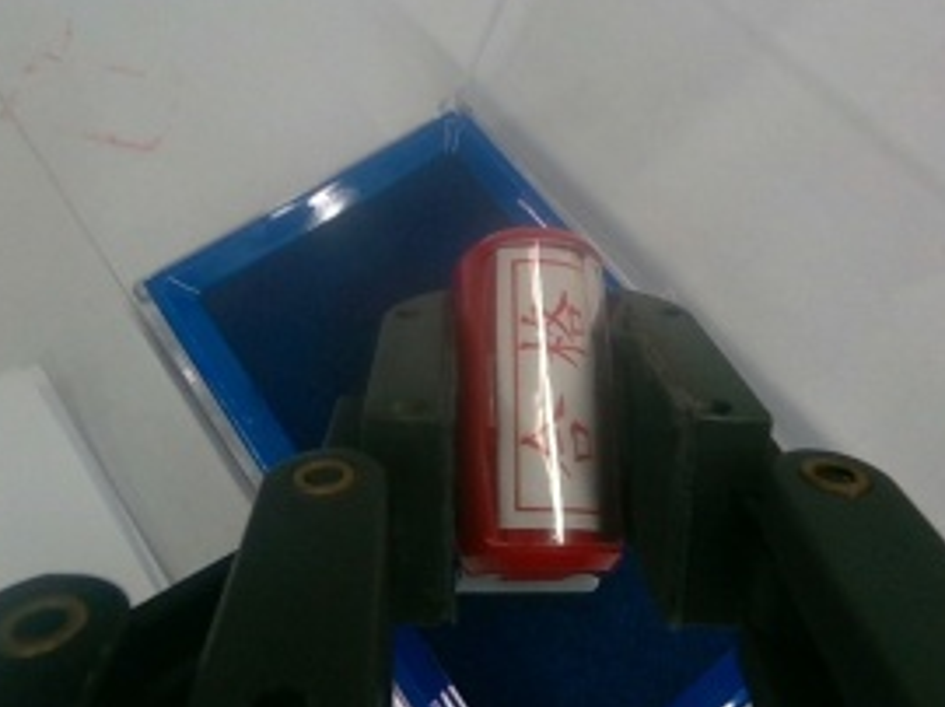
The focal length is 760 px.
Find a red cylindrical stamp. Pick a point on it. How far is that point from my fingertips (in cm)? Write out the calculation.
Where the fingertips would meet: at (524, 358), depth ≈ 11.2 cm
Red cylindrical stamp: at (540, 516), depth ≈ 8.4 cm
Forward = object depth − fingertip depth = 8.4 − 11.2 = -2.8 cm
Right of the fingertips ≈ 0.0 cm
Down from the fingertips ≈ 1.6 cm
Total distance = √(forward² + right² + down²) = √((-2.8)² + 0.0² + 1.6²) = 3.2 cm
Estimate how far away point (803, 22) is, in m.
0.22
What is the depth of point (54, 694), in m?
0.05
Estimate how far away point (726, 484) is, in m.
0.07
